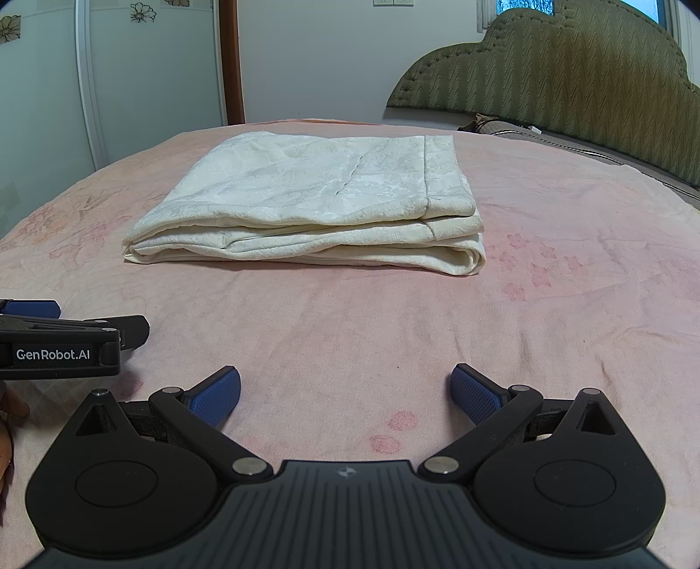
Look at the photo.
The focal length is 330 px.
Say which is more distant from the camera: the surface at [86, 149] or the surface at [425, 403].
surface at [86, 149]

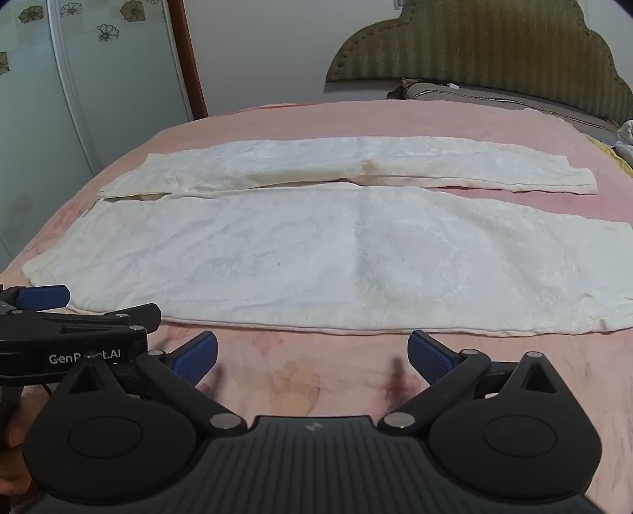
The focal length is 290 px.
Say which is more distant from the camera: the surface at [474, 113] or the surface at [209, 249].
surface at [474, 113]

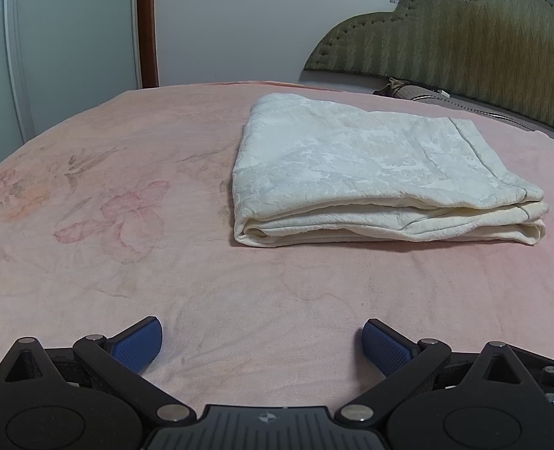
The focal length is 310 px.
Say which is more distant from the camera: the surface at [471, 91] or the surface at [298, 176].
surface at [471, 91]

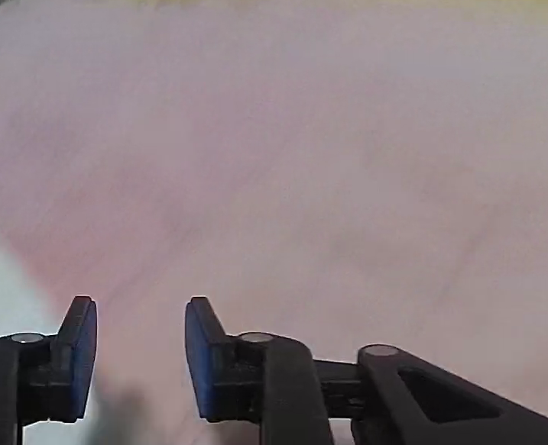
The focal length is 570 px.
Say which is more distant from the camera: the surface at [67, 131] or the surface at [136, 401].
surface at [67, 131]

